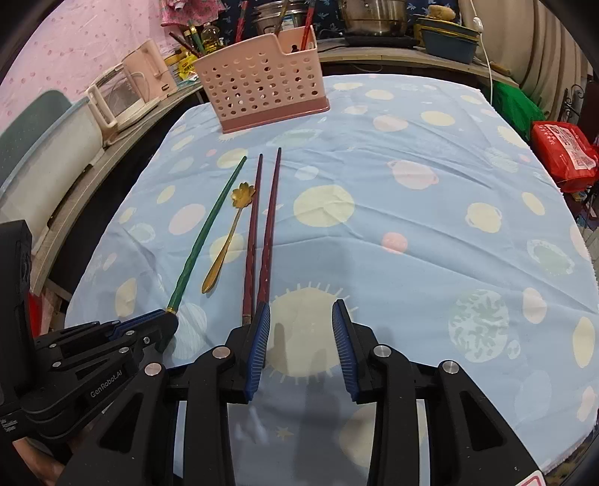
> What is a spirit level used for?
It is used to check whether a surface is perfectly horizontal or vertical.
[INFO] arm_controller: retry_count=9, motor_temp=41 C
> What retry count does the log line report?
9
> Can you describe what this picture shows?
Black gripper jaws reach over a table with a light blue patterned cloth, where chopsticks, a gold spoon and a pink basket are set out in a cluttered kitchen.
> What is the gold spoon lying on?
The blue patterned tablecloth
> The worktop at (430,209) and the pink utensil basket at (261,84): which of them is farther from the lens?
pink utensil basket
